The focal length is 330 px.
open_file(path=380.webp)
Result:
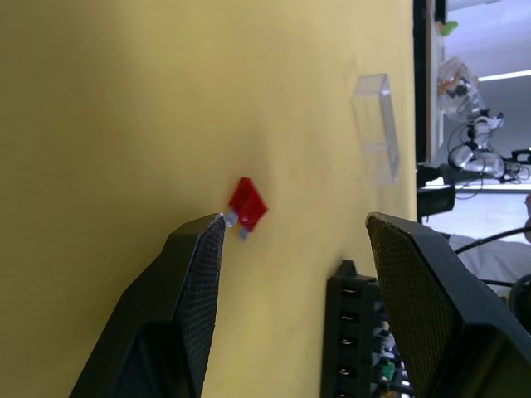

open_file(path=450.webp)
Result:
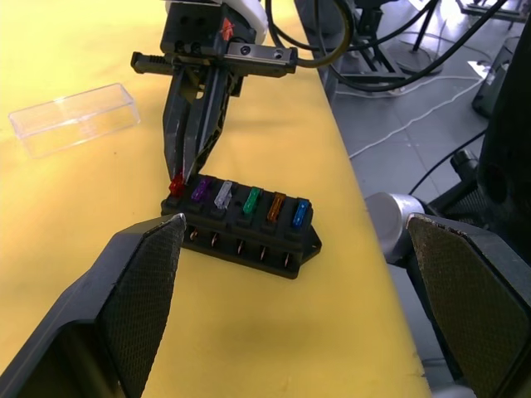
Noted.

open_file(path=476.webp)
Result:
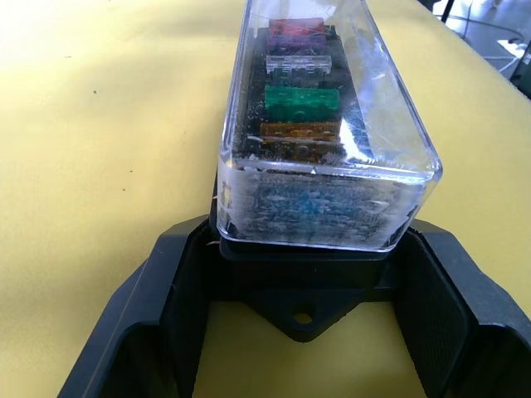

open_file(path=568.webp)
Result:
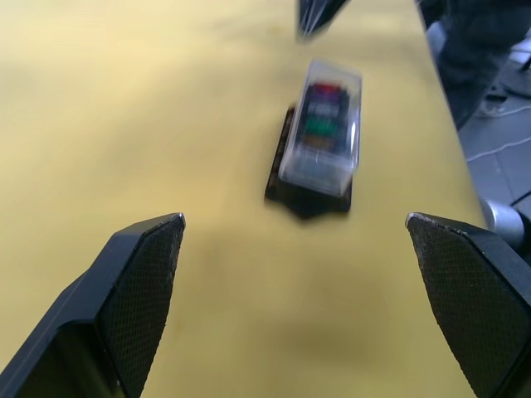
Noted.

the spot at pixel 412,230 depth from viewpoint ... 103 millimeters.
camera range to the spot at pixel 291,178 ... 190 millimeters.
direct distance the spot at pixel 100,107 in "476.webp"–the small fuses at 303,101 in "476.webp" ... 115 millimeters.
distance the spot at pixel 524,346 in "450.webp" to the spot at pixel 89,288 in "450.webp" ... 81 millimeters.
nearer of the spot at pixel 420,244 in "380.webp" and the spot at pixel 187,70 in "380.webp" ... The spot at pixel 420,244 in "380.webp".
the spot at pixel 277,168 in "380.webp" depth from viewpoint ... 150 millimeters.
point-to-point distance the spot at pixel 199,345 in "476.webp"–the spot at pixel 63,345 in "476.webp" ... 35 millimeters.
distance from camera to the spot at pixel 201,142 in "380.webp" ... 109 millimeters.
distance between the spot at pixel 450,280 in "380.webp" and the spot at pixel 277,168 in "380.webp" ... 98 millimeters.
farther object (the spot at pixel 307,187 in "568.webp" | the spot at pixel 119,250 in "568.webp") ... The spot at pixel 307,187 in "568.webp".
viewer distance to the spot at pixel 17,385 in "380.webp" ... 64 millimeters.
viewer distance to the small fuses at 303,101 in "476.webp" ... 77 millimeters.
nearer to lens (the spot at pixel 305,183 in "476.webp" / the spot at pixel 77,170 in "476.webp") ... The spot at pixel 305,183 in "476.webp".
